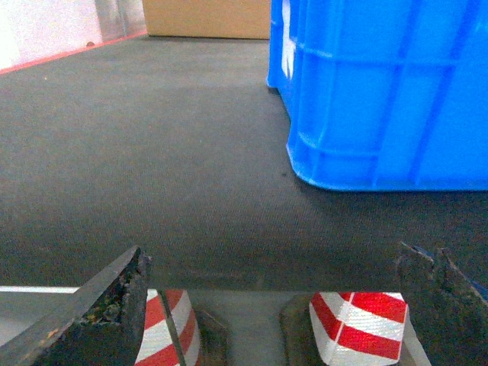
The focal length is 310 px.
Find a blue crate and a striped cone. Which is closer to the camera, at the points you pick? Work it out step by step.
Blue crate: at (380, 80), depth ~ 17.1 cm
Striped cone: at (358, 327), depth ~ 76.3 cm
Compare the depths: 17.1 < 76.3
Closer to the camera: blue crate
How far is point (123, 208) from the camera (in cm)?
21.5
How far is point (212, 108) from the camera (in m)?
0.389
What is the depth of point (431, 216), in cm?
20.2
